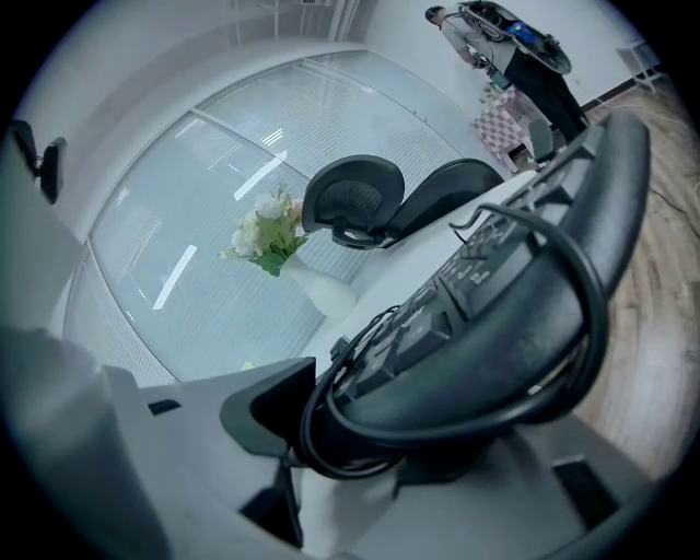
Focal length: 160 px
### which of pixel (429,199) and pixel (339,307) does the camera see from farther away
pixel (339,307)

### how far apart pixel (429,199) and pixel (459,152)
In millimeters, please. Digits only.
1347

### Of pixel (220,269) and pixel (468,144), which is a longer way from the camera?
pixel (468,144)

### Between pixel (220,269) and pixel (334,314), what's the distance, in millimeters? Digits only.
518

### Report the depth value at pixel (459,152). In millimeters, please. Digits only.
969

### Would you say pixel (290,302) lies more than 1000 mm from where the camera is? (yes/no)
No.

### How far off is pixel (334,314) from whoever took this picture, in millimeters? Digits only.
401

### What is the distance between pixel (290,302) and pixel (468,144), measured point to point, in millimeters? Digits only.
1829

